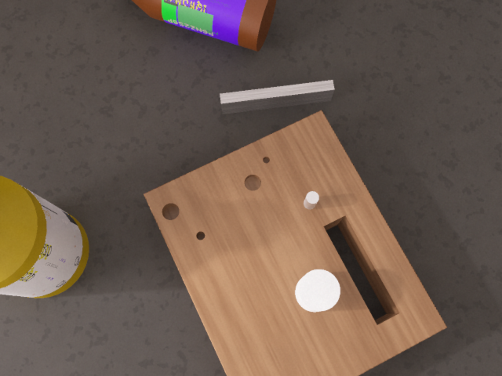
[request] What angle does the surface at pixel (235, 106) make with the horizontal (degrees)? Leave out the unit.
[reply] 90
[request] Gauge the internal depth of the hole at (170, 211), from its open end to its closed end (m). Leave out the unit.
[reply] 0.009
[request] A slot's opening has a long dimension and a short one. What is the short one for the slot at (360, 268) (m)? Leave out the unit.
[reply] 0.017
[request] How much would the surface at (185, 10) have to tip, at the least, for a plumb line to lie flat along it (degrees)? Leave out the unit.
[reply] 32
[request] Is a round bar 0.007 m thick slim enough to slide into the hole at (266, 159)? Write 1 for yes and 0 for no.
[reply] 0
